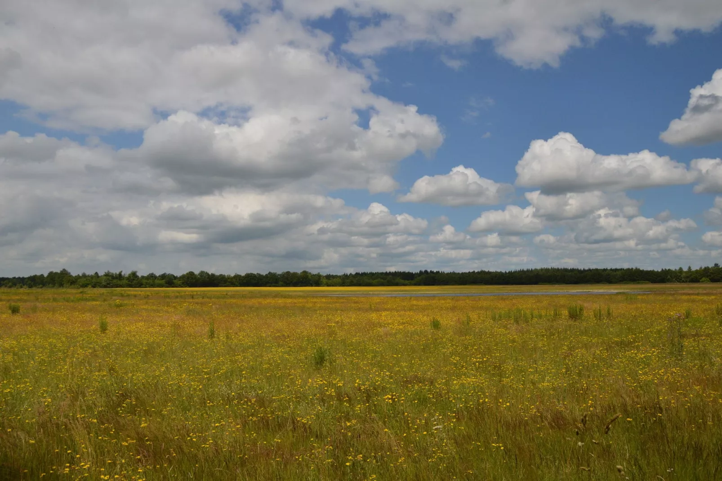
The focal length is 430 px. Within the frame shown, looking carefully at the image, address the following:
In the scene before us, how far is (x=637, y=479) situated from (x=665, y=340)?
12.3 meters

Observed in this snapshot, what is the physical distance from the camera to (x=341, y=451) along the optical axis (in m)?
6.11

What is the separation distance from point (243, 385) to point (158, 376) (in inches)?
100

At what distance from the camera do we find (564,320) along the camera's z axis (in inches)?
888

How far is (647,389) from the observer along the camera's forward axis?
851 cm

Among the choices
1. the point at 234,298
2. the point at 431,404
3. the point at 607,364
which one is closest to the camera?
the point at 431,404

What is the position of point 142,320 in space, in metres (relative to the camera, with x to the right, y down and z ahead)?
(-13.69, 5.01, 27.06)

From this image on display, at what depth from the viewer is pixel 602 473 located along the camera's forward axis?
4922 mm

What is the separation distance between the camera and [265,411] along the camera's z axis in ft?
26.5

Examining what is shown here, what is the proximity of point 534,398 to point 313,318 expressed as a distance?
2028 cm

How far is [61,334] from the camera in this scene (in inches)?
755

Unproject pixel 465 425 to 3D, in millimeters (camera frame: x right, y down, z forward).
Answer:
(1706, 3032, 7070)

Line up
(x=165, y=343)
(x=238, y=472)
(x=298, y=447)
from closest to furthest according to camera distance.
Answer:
(x=238, y=472), (x=298, y=447), (x=165, y=343)

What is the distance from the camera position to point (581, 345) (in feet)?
48.0

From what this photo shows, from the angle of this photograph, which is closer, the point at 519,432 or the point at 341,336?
the point at 519,432

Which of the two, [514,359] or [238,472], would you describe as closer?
[238,472]

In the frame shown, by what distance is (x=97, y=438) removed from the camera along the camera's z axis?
690 cm

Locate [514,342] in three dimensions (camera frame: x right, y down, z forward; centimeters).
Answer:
(554, 369, 1557)

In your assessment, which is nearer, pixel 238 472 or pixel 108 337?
pixel 238 472

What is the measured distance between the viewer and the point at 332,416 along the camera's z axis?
7613 millimetres

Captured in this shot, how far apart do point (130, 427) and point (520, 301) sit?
148ft

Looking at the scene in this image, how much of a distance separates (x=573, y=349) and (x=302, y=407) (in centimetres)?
1014

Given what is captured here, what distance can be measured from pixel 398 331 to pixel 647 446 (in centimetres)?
1485
